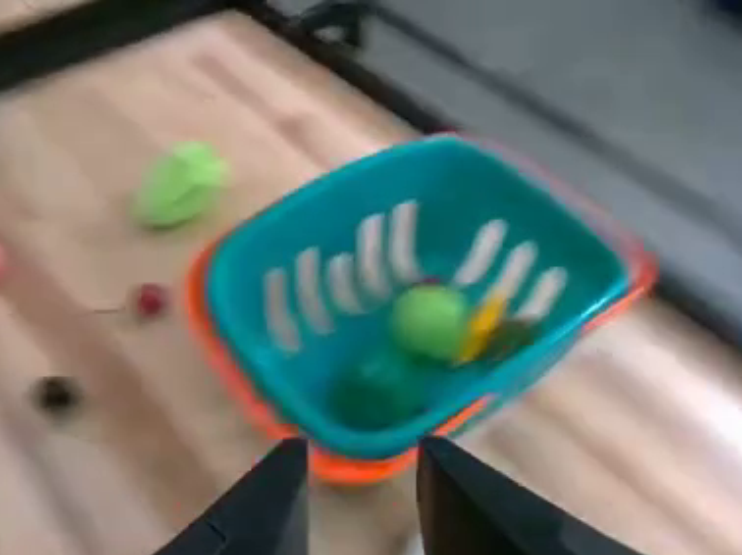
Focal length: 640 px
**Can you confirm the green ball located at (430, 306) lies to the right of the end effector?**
Yes

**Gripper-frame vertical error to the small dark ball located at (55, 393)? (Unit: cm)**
Down 10.2 cm

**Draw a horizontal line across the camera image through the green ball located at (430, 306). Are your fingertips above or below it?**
Below

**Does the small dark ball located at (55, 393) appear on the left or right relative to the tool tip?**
Left

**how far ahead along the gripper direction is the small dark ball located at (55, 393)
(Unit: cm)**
Approximately 25.6 cm

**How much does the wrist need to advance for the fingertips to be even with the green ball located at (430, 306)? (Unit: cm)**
Approximately 28.5 cm

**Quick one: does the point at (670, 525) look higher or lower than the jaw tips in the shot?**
Lower

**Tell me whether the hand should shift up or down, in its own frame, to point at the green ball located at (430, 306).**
Down

